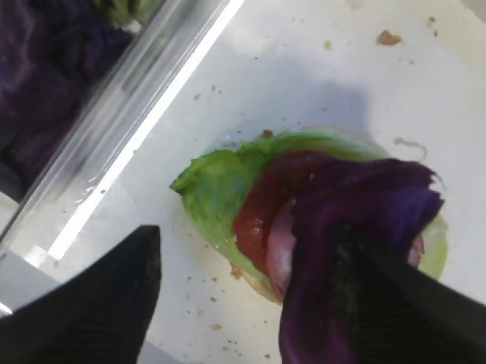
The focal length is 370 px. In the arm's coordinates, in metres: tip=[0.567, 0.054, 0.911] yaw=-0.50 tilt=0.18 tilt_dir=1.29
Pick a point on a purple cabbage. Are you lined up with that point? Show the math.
Purple cabbage: at (383, 197)
Going straight down, the gripper lands at: (249, 212)
Gap right in the picture ≈ 0.043 m
Gap up in the picture ≈ 0.017 m
Picture right, in the arm's axes = (cos(yaw), sin(yaw)) = (cos(-0.50), sin(-0.50)) = (0.878, -0.479)
Picture up, in the arm's axes = (-sin(yaw), cos(yaw)) = (0.479, 0.878)
Move = gap right * picture right + gap up * picture up = 0.043 * (0.878, -0.479) + 0.017 * (0.479, 0.878) = (0.046, -0.006) m
New position = tip + move = (0.567, 0.054) + (0.046, -0.006) = (0.613, 0.048) m
Distance to move = sqrt(0.046^2 + (-0.006)^2) = 0.046 m
Lined up (within 0.02 m)? 0.046 >= 0.02, so no
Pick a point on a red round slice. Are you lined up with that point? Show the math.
Red round slice: at (289, 172)
Going straight down, the gripper lands at: (249, 212)
Gap right in the picture ≈ 0.017 m
Gap up in the picture ≈ 0.017 m
Picture right, in the arm's axes = (cos(yaw), sin(yaw)) = (cos(-0.50), sin(-0.50)) = (0.878, -0.479)
Picture up, in the arm's axes = (-sin(yaw), cos(yaw)) = (0.479, 0.878)
Move = gap right * picture right + gap up * picture up = 0.017 * (0.878, -0.479) + 0.017 * (0.479, 0.878) = (0.023, 0.007) m
New position = tip + move = (0.567, 0.054) + (0.023, 0.007) = (0.590, 0.061) m
Distance to move = sqrt(0.023^2 + 0.007^2) = 0.024 m
Lined up (within 0.02 m)? 0.024 >= 0.02, so no
